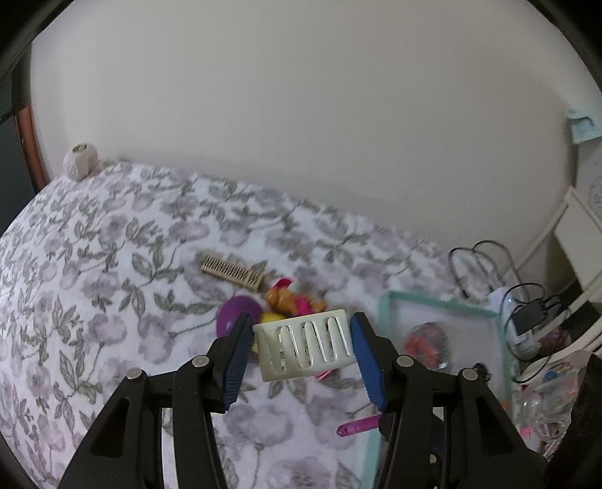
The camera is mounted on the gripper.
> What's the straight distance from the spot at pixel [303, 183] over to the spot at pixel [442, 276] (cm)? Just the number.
30.8
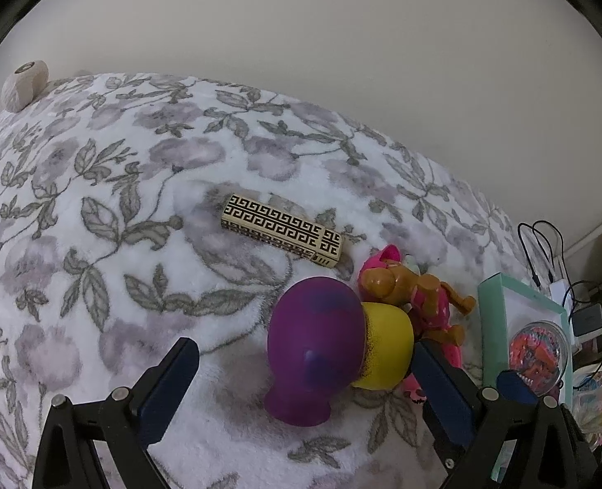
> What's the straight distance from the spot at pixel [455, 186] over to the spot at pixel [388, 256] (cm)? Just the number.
21.8
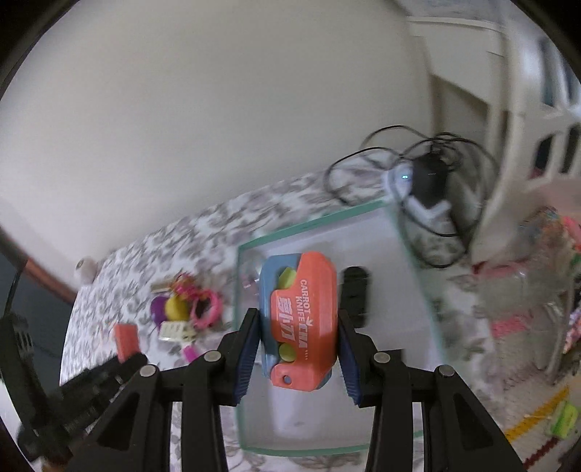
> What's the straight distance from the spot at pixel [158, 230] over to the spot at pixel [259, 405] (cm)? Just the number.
53.5
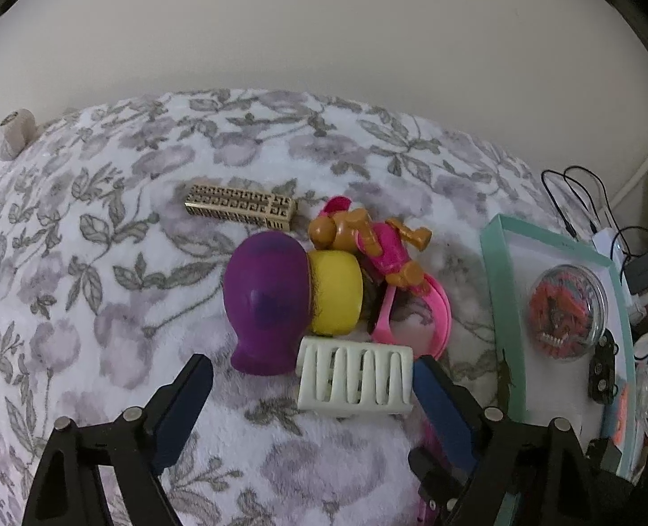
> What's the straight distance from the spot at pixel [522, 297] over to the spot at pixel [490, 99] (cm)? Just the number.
27.4
